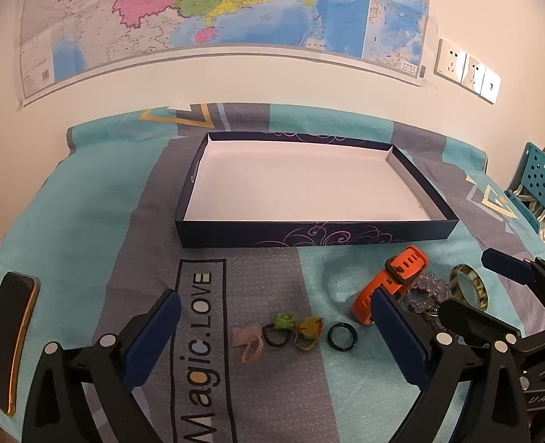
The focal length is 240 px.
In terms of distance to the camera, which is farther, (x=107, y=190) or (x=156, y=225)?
(x=107, y=190)

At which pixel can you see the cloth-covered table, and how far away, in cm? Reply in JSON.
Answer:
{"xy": [81, 221], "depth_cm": 20.5}

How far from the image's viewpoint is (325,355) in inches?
5.45

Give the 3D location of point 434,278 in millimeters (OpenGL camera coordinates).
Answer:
(146, -52, -172)

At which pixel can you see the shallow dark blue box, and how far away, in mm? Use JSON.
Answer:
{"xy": [311, 237], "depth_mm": 201}

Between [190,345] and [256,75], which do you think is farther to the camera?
[256,75]

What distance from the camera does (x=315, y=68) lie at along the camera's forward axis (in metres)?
0.346

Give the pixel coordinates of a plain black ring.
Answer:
(342,335)

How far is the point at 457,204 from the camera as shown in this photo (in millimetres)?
283

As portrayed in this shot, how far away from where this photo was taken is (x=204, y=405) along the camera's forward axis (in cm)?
10.6

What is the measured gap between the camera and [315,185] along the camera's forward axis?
27.7cm

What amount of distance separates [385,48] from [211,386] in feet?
1.731

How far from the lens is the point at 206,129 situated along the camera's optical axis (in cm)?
39.1

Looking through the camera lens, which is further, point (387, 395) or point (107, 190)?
point (107, 190)

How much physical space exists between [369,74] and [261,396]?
0.487m

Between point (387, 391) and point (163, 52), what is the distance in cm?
52.0

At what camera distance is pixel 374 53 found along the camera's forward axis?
323 mm

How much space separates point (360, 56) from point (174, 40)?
1.078 feet

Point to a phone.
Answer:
(7,344)

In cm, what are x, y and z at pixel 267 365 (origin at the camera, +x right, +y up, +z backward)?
(-0.4, -9.3, -13.2)

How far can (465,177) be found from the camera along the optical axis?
367 millimetres
